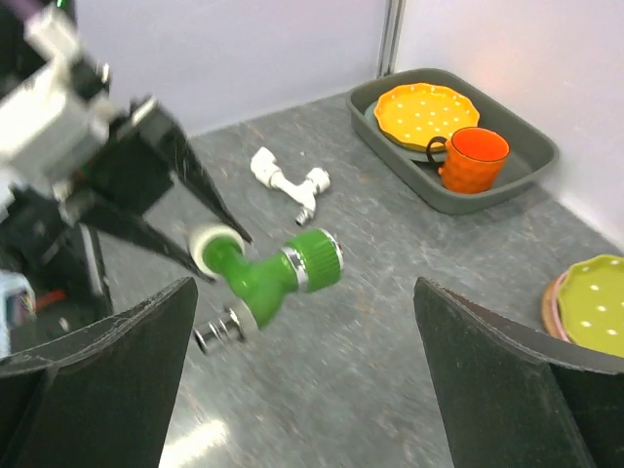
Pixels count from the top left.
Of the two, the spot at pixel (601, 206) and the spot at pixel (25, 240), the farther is the spot at pixel (601, 206).
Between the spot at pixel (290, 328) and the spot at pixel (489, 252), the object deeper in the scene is the spot at pixel (489, 252).
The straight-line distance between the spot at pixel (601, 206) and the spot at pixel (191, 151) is 0.653 meters.
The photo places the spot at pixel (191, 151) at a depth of 0.251 meters.
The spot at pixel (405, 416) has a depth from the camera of 0.425 meters.
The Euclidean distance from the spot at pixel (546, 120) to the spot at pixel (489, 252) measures 0.269 meters.
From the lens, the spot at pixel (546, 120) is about 0.645 meters away.
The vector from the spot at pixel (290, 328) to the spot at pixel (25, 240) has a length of 0.322 meters.
